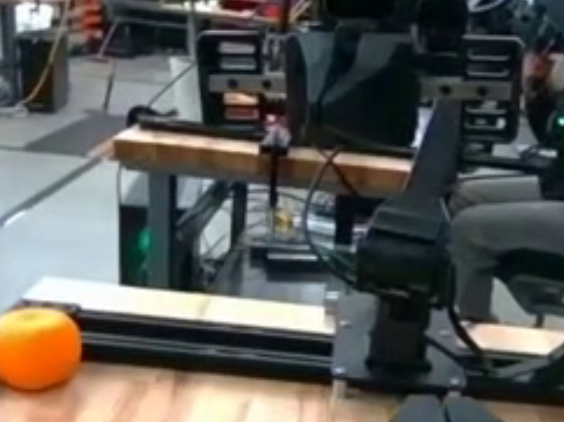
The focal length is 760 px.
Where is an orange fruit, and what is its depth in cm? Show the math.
Pixel: (31, 343)
Opposite edges: (32, 308), (32, 390)
Size in pixels = 390 − 308 = 82 px
Actual size ≈ 7.0 cm
Distance = focal length × actual size / size in pixels = 760 × 7.0 / 82 = 64.9 cm
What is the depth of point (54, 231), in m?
3.425
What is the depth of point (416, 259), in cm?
67.0
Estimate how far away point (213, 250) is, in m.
2.653
